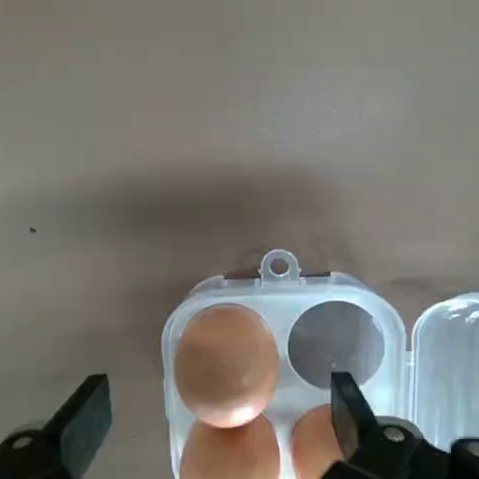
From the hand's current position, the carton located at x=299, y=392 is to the right.
